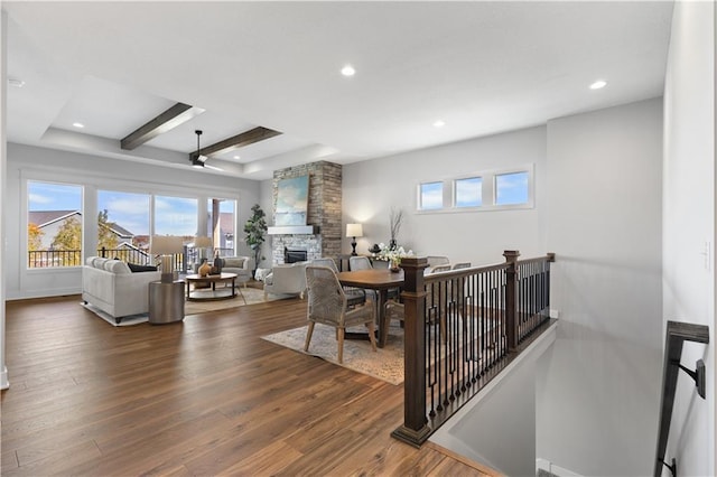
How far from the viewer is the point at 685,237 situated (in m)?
1.91

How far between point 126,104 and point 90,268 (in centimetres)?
265

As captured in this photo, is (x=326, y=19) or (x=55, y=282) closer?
(x=326, y=19)

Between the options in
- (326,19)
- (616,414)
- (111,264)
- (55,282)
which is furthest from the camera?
(55,282)

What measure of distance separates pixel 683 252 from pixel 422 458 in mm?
1903

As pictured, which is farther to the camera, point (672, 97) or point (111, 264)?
point (111, 264)

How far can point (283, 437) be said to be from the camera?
2.01 meters

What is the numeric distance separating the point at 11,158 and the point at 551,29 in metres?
8.49

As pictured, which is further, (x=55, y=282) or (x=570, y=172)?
(x=55, y=282)

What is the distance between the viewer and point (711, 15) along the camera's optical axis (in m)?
1.15

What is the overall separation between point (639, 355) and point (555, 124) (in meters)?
3.00

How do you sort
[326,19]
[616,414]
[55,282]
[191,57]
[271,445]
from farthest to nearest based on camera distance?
1. [55,282]
2. [616,414]
3. [191,57]
4. [326,19]
5. [271,445]

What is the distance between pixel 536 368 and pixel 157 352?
460 cm

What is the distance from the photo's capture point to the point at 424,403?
81.7 inches

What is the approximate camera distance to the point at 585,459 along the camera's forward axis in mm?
4168

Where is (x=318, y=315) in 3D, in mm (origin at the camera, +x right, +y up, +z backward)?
(-409, -790, -3449)

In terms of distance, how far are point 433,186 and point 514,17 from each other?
3824 millimetres

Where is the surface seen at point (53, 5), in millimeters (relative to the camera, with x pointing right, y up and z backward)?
(-2099, 1606, -2305)

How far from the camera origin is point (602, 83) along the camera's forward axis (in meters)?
3.46

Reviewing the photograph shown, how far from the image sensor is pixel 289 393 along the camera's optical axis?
2580 mm

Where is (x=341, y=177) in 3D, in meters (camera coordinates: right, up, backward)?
(-0.40, 1.39, -7.64)

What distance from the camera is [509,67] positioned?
10.2ft

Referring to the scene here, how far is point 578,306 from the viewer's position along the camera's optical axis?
4262mm
